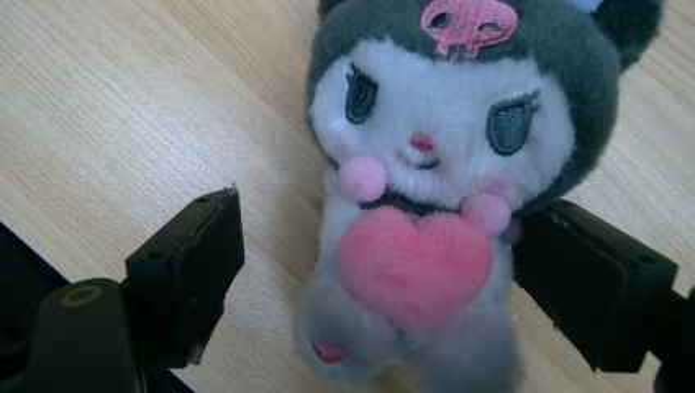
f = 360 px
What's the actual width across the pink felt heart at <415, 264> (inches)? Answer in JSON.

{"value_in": 1.0}

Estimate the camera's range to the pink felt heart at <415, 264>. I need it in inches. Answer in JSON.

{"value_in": 2.6}

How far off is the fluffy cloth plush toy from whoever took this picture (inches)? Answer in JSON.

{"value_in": 2.8}

